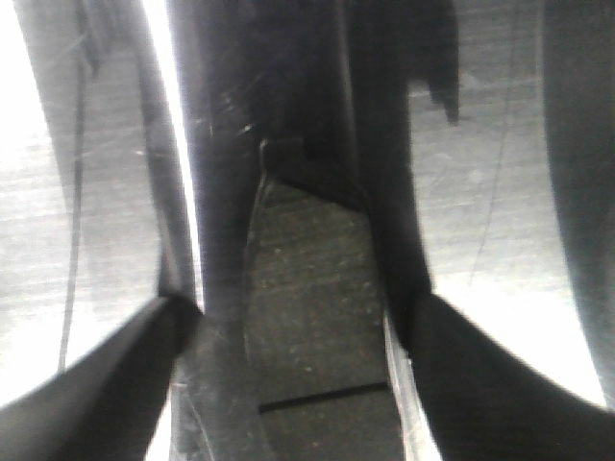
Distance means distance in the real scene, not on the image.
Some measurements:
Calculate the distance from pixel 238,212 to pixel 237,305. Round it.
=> ~1 inch
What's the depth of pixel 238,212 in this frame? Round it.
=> Pixel 238,212 sits about 5 inches away.
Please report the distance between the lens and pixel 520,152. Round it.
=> Looks like 5 inches.
